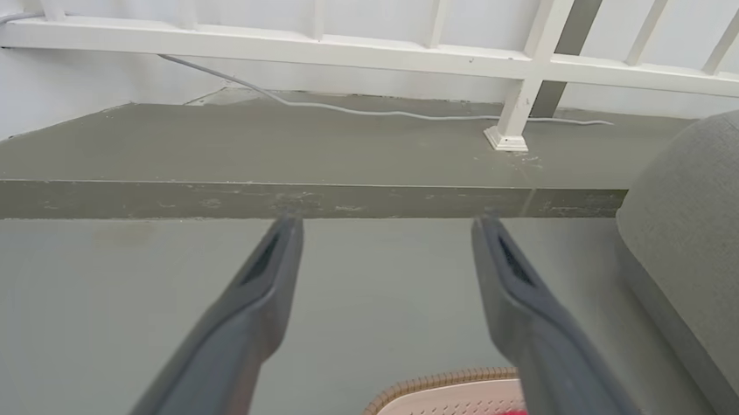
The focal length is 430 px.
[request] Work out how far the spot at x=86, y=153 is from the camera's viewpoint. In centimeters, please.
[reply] The depth is 68.2 centimeters.
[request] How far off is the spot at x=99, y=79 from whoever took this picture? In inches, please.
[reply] It's 29.6 inches away.
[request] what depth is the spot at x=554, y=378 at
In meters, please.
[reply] The depth is 0.067 meters.
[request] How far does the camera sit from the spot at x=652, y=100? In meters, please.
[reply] The spot at x=652, y=100 sits about 1.081 meters away.
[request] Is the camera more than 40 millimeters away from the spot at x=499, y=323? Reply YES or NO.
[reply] YES
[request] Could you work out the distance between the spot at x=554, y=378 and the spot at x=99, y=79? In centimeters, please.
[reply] My estimate is 89.1 centimeters.
